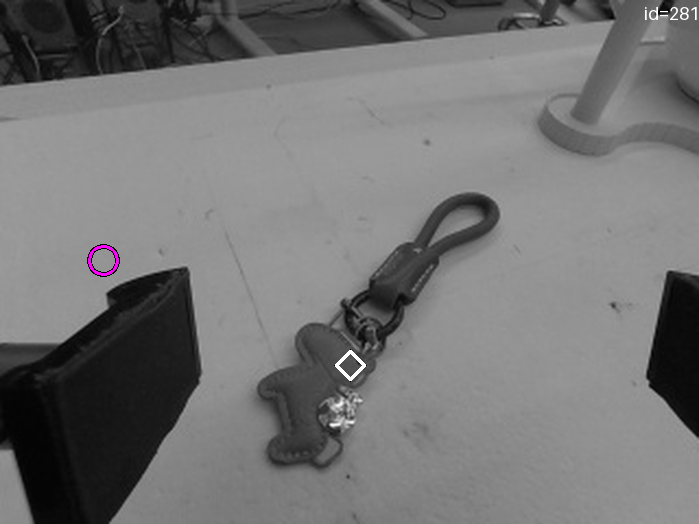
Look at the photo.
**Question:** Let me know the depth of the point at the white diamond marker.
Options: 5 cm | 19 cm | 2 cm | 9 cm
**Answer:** 19 cm

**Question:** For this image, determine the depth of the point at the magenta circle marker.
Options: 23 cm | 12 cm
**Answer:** 23 cm

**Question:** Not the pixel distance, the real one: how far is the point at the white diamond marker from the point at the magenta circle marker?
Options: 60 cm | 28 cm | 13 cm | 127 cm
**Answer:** 13 cm

